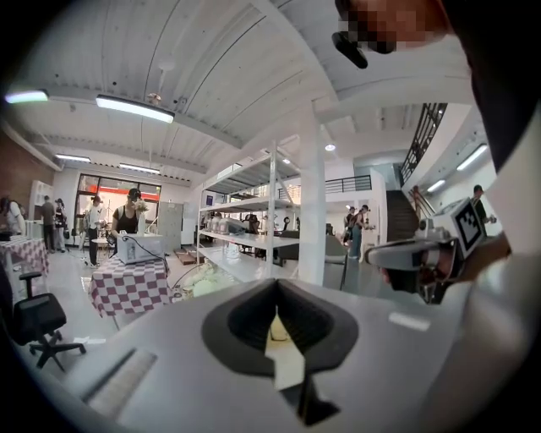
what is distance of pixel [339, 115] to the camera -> About 1.31m.
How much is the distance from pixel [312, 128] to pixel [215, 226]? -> approx 2.04m
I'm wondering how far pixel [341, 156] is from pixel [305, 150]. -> It's about 6.81m.
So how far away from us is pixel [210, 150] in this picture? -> Estimated at 2.70m.
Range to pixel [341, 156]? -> Close to 6.52m.
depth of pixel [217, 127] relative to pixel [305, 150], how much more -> By about 0.54m.
